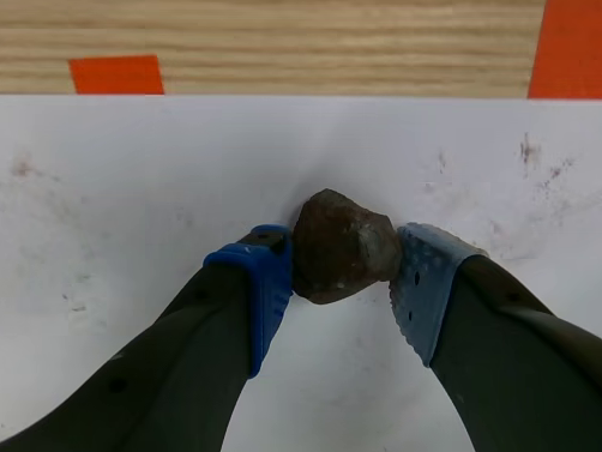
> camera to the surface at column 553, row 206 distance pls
About 4.6 inches
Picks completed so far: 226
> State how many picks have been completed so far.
226 picks
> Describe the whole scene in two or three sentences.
Two dark gripper fingers with blue pads reach in from the bottom and close around a rough, dark brown lump. Below it is a white surface with dark smudges. Along the top edge there is a strip of light wood grain with two orange-red patches.
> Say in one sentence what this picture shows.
A two-fingered gripper with blue pads holds a dark brown, rock-like lump over a smudged white surface.
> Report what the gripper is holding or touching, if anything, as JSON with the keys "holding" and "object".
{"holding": true, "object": "dark brown rock-like lump"}
